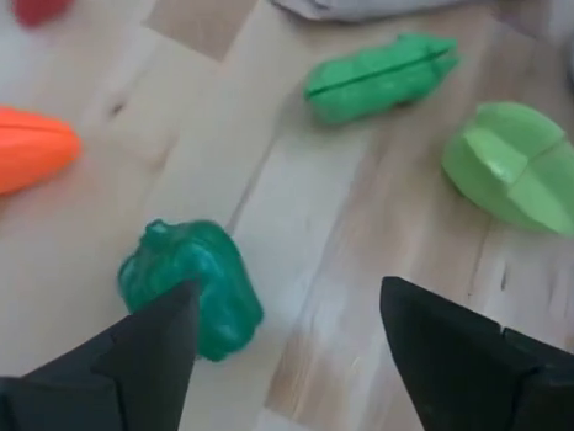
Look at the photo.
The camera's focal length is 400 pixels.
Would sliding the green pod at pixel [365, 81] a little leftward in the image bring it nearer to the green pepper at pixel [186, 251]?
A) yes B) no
A
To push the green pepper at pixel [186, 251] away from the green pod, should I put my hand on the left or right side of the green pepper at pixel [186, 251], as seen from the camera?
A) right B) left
A
